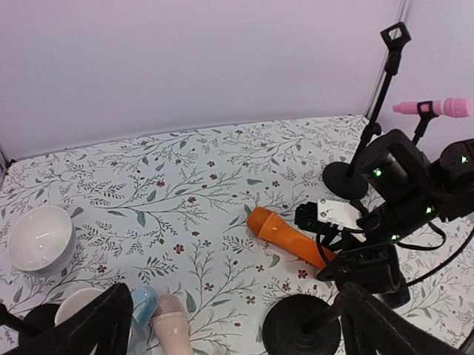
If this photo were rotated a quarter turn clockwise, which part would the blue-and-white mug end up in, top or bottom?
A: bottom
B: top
B

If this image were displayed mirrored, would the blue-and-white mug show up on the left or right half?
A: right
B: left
A

